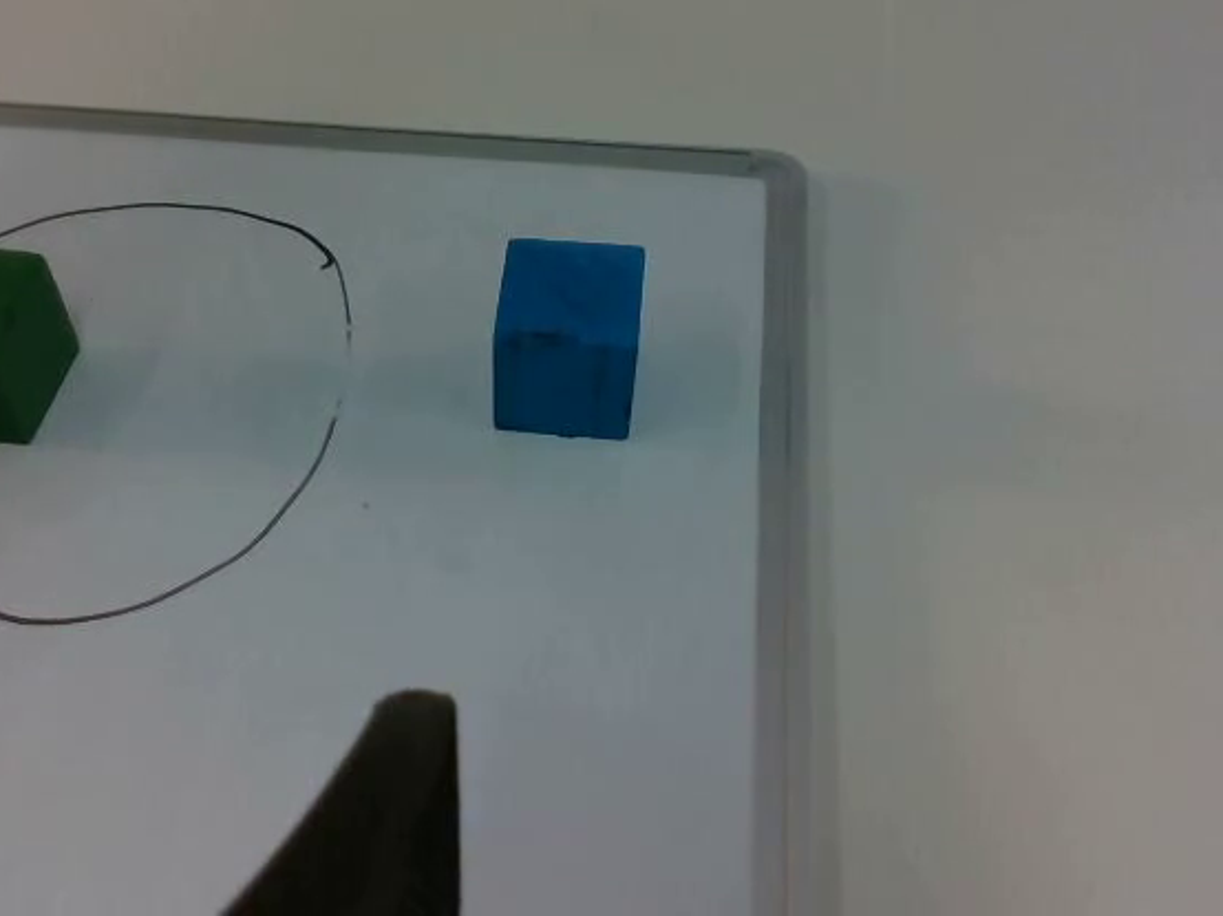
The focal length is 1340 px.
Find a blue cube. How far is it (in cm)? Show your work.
Pixel: (572, 296)
Endpoints: (559, 433), (573, 242)
Span in pixels = √((573 − 559)² + (433 − 242)²) = 192 px
Real span ≈ 6.8 cm
Depth = focal length × real span ÷ span in pixels = 1340 × 6.8 ÷ 192 = 47.5 cm
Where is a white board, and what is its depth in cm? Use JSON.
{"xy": [111, 767], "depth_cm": 40.2}
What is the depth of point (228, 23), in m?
0.667
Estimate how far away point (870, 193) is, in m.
0.572
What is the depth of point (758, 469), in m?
0.472
